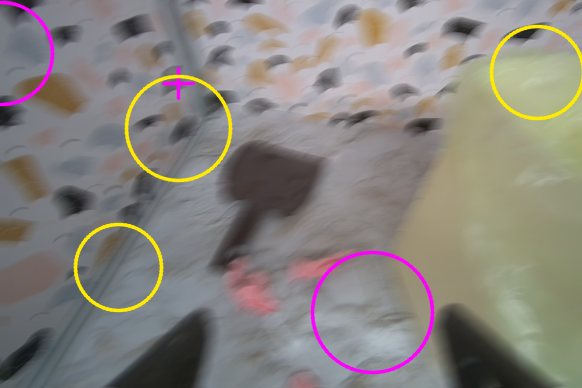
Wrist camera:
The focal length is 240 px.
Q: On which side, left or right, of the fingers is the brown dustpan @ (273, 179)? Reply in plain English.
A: I'm going with left.
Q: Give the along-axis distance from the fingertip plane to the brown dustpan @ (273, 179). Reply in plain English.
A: 32.7 centimeters along the approach axis.
